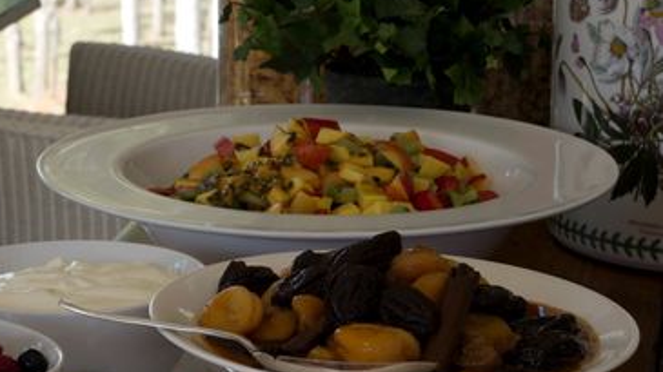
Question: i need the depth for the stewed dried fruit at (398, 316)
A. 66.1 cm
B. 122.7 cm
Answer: B.

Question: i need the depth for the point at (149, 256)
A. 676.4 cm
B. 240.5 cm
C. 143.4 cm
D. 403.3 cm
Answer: C.

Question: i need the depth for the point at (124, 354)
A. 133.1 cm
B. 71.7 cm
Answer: A.

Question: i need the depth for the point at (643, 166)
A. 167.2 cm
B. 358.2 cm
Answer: A.

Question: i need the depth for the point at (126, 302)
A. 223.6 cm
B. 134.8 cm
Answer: B.

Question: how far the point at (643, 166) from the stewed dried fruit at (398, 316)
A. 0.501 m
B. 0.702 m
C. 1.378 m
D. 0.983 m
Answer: A.

